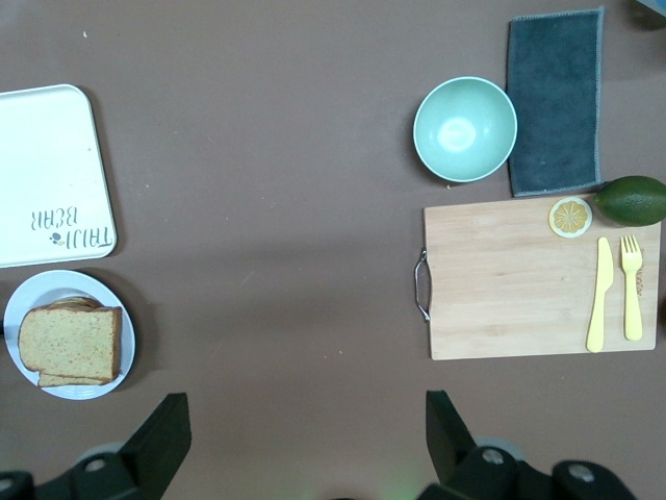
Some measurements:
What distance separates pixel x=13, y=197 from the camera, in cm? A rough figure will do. 65
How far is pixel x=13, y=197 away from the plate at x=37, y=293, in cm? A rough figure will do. 16
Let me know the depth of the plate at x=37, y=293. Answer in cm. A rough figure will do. 65
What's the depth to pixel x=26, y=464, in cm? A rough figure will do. 74
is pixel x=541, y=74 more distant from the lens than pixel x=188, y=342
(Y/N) N
